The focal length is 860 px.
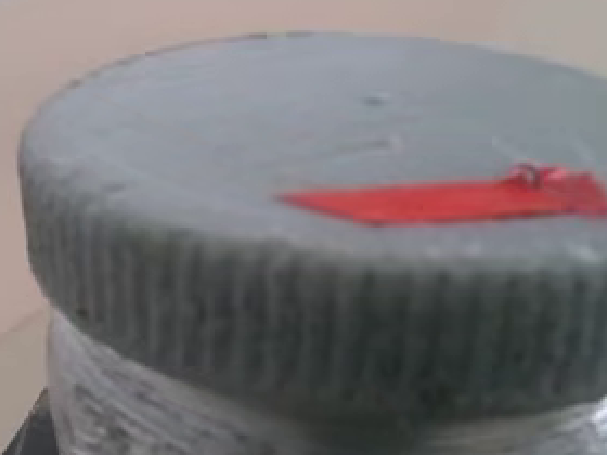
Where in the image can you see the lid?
(384,211)

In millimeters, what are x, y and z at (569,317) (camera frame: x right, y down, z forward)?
(16, 6, 53)

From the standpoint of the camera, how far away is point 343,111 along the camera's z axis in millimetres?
66

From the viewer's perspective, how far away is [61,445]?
0.06 meters

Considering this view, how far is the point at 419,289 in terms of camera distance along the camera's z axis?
52mm

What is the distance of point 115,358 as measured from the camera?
54 millimetres

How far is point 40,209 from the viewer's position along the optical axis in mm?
56

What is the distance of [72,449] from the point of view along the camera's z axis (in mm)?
58

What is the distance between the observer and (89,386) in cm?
5.6

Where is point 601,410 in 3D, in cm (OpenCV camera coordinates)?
(1.9, 1.2, 5.6)

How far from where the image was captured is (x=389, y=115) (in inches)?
2.58
